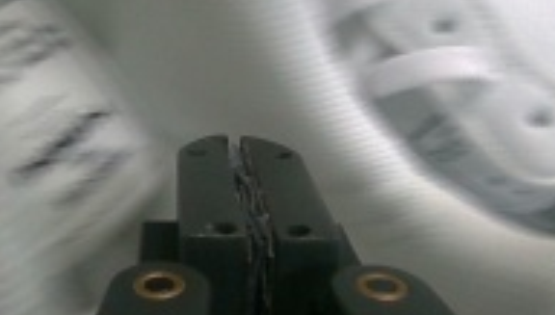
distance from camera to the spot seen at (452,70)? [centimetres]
Looks like 15.9 cm.
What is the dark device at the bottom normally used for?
gripping and picking things up
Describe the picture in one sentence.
A dark gripper with its two jaws close together points towards blurry white and grey items, one with dark markings on the left and one with a curved, ribbed edge on the right.
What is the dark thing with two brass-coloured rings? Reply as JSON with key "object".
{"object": "gripper"}
